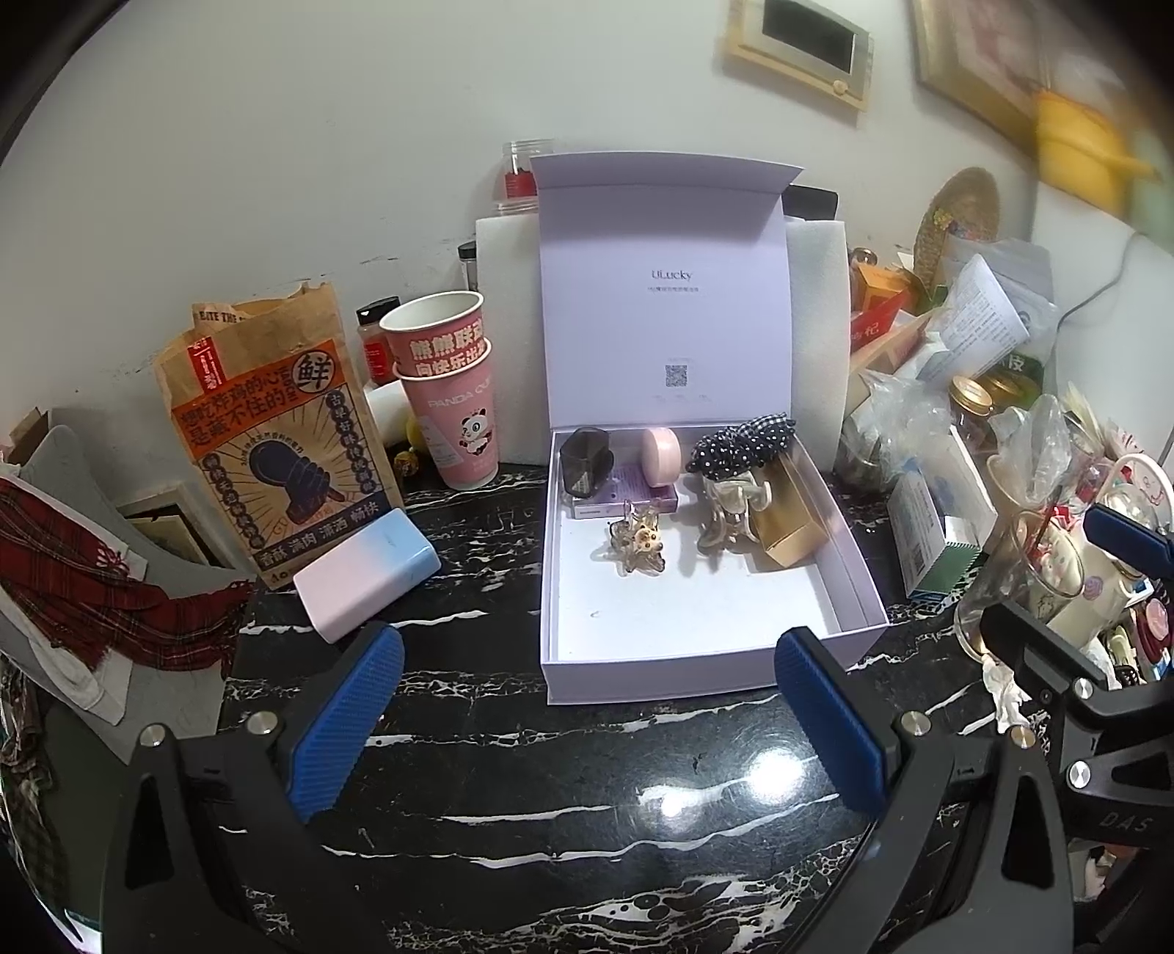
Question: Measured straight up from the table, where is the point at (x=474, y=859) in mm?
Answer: 0 mm.

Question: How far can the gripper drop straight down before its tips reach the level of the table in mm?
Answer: 174 mm.

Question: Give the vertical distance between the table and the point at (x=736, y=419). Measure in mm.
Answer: 64 mm.

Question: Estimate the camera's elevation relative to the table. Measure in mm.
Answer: 288 mm.

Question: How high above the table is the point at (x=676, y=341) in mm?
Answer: 129 mm.

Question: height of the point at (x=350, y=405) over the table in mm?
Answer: 136 mm.

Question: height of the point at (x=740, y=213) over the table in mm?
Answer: 242 mm.

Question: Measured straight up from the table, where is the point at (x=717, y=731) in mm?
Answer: 0 mm.

